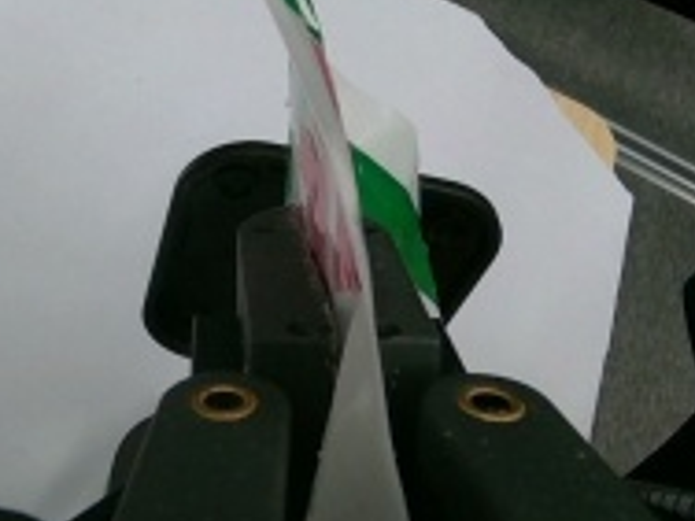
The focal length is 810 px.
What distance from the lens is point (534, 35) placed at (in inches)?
55.71

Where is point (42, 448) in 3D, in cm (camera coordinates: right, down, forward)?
(-10.7, 6.6, 27.2)

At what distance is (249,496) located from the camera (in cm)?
6.2

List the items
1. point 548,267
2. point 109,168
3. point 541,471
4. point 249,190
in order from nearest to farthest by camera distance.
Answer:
point 541,471 < point 249,190 < point 109,168 < point 548,267

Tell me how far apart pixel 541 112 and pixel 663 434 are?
893mm

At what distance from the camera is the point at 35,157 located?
32.1 cm

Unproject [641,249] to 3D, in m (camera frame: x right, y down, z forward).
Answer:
(0.448, -0.019, 1.315)

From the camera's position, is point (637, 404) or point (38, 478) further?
point (637, 404)

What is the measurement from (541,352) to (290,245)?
0.261 meters

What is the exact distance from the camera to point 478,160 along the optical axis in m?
0.394

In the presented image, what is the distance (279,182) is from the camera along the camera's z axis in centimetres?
16.4

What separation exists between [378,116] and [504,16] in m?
1.352

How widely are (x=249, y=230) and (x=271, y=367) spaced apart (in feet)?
0.151

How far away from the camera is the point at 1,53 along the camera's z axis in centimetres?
33.7

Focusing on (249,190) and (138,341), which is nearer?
(249,190)

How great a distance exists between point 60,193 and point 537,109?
242mm

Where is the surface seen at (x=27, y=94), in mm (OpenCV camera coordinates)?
(-139, -73, 332)

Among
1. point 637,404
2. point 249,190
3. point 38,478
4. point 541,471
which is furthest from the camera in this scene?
point 637,404

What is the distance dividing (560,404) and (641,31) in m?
1.343

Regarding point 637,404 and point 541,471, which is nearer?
point 541,471

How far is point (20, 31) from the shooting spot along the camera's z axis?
0.345 metres

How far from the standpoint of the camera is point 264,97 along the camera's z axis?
14.68 inches

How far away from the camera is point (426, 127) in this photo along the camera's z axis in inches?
15.53
